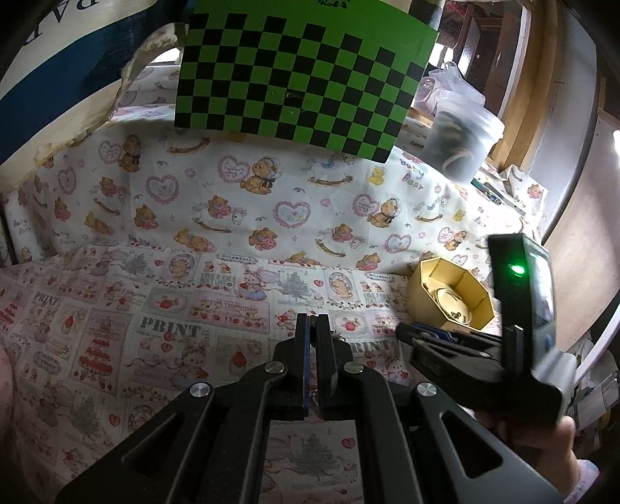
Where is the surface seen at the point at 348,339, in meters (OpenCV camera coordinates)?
(0.037, 0.075, 0.212)

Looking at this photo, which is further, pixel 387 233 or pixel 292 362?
pixel 387 233

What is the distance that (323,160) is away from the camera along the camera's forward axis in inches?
7.62

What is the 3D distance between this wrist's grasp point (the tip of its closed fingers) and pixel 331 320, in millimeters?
98

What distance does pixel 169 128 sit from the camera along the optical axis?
0.152m

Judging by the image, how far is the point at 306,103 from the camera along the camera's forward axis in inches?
5.50

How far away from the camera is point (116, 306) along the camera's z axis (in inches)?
6.22

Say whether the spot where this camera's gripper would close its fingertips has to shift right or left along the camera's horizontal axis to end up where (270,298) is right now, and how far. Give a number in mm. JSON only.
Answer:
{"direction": "left", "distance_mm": 36}

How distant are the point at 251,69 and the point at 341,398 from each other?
18.3 cm

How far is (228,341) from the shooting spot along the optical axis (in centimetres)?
17.3

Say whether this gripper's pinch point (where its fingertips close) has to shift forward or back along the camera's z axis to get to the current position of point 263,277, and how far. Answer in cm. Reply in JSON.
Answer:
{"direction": "forward", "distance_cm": 10.8}

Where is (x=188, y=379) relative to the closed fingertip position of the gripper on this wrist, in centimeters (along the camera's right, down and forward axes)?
(-8.6, 5.1, 0.8)

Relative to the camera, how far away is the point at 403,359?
0.202 metres

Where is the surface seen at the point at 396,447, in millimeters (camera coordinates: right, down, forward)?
(22, 46, 42)

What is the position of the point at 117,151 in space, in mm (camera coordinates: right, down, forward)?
(-176, -100, 150)

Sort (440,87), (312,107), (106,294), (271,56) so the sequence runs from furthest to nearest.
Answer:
(440,87) > (106,294) > (312,107) > (271,56)

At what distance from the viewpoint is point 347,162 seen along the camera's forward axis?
19.6cm

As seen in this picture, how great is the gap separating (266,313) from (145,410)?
0.135 m

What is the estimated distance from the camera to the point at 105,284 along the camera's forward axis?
0.556ft

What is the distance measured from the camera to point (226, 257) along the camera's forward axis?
0.797 ft

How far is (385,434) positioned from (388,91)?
0.192 metres

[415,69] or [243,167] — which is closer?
[415,69]

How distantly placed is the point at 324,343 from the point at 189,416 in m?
0.060

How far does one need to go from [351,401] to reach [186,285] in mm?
187

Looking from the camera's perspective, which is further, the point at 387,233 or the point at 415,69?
the point at 387,233

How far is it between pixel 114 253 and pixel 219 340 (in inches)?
6.44

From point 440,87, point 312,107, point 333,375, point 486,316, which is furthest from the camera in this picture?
point 440,87
